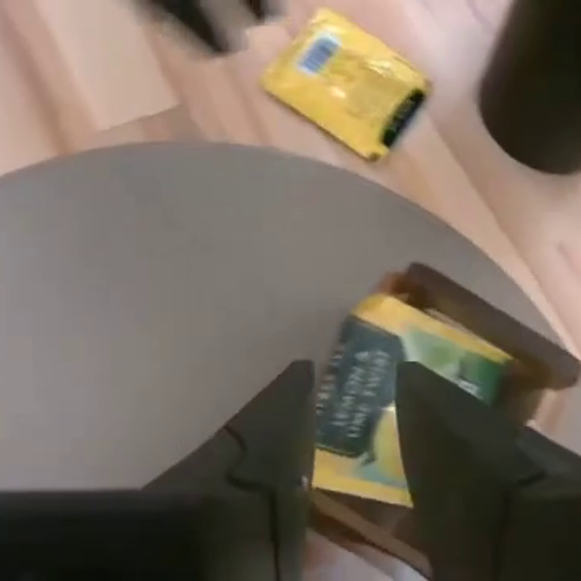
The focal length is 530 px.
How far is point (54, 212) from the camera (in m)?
0.229
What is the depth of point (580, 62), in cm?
20.7
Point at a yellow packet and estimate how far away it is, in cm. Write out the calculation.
Pixel: (344, 76)
Endpoints: (289, 44), (407, 123)
Span in pixels = sqrt((407 - 289)**2 + (123 - 44)**2) = 142 px
True span ~ 7.4 cm
Distance = focal length * true span / span in pixels = 530 * 7.4 / 142 = 27.6 cm
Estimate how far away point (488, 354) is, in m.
0.187
